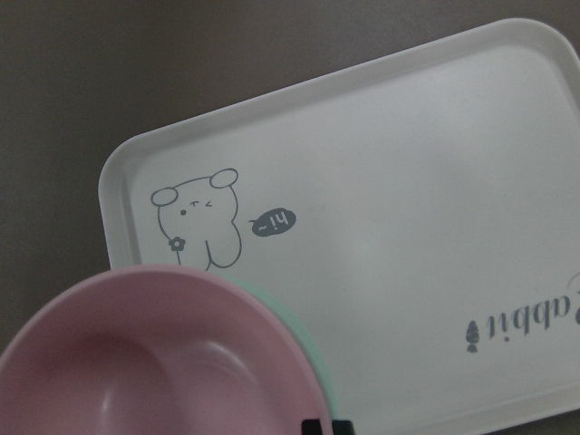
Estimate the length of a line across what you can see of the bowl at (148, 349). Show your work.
Actual span ≈ 12.3 cm
Edge pixels: (6, 349), (302, 349)
Span in pixels = 302 - 6 = 296 px
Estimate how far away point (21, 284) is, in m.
0.277
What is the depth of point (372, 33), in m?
0.280
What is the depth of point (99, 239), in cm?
27.6
